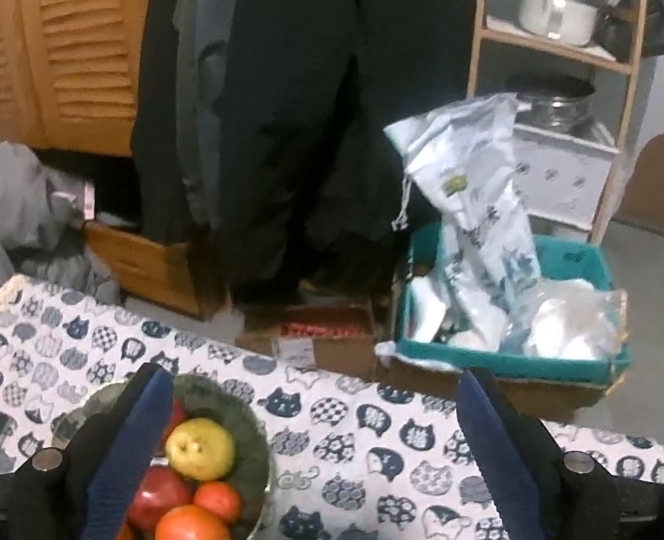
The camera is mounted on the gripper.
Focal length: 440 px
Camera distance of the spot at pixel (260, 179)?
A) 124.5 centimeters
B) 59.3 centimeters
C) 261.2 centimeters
B)
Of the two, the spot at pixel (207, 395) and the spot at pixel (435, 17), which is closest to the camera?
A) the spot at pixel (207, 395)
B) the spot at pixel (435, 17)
A)
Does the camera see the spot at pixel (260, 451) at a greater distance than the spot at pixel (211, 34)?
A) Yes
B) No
B)
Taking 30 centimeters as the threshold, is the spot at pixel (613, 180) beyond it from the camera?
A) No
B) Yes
B)
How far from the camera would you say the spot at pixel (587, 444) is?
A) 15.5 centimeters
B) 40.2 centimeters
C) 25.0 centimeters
B)
